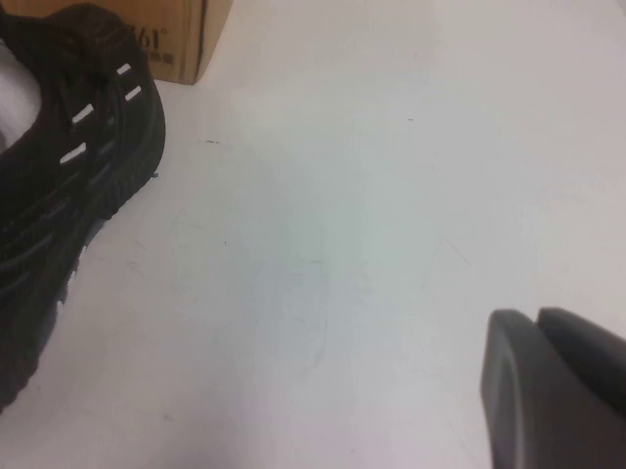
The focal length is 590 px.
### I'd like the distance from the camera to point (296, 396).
roughly 23.3 centimeters

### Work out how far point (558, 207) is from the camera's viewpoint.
roughly 34.7 centimeters

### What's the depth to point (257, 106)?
roughly 38.1 centimeters

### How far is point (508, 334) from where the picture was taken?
roughly 10.6 centimeters

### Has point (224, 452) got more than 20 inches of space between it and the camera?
no

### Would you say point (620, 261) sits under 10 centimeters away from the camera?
no

